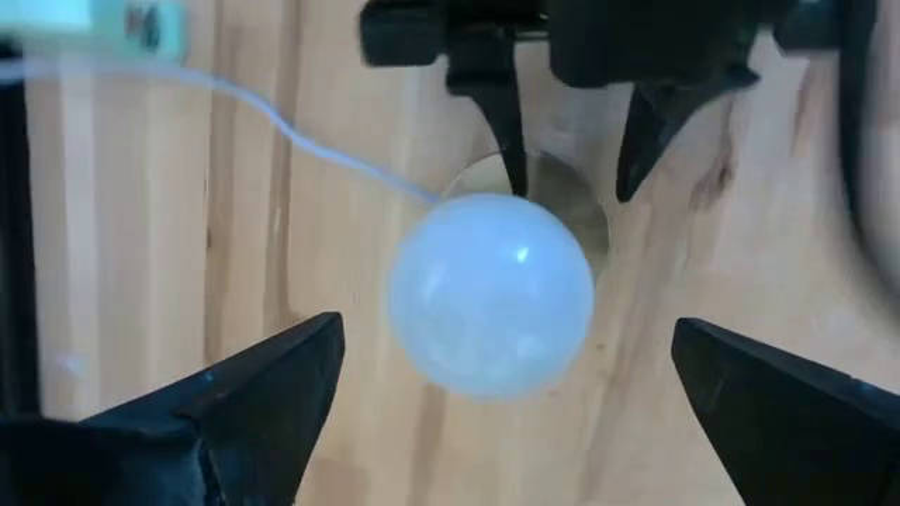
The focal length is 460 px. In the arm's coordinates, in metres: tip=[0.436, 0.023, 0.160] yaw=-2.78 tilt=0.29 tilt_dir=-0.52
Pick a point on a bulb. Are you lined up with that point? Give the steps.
Bulb: at (473, 342)
Where the gripper would land: (501, 322)
Offset right in the image ≈ -0.008 m
Offset up in the image ≈ -0.006 m
Image right, in the arm's axes = (cos(yaw), sin(yaw)) = (cos(-2.78), sin(-2.78)) = (-0.935, -0.354)
Image up, in the arm's axes = (-sin(yaw), cos(yaw)) = (0.354, -0.935)
Move = offset right * image right + offset up * image up = -0.008 * (-0.935, -0.354) + (-0.006) * (0.354, -0.935) = (0.005, 0.008) m
Goal = tip + move = (0.436, 0.023) + (0.005, 0.008) = (0.441, 0.031) m
Length of the move = sqrt(0.005^2 + 0.008^2) = 0.009 m
Lined up (within 0.02 m)? 0.009 < 0.02, so yes
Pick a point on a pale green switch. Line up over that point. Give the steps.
Pale green switch: at (127, 28)
Where the gripper would land: (501, 322)
Offset right in the image ≈ -0.221 m
Offset up in the image ≈ 0.130 m
Image right, in the arm's axes = (cos(yaw), sin(yaw)) = (cos(-2.78), sin(-2.78)) = (-0.935, -0.354)
Image up, in the arm's axes = (-sin(yaw), cos(yaw)) = (0.354, -0.935)
Move = offset right * image right + offset up * image up = -0.221 * (-0.935, -0.354) + 0.130 * (0.354, -0.935) = (0.253, -0.043) m
Goal = tip + move = (0.436, 0.023) + (0.253, -0.043) = (0.689, -0.020) m
Length of the move = sqrt(0.253^2 + (-0.043)^2) = 0.257 m
Lined up already (within 0.02 m)? 0.257 >= 0.02, so no
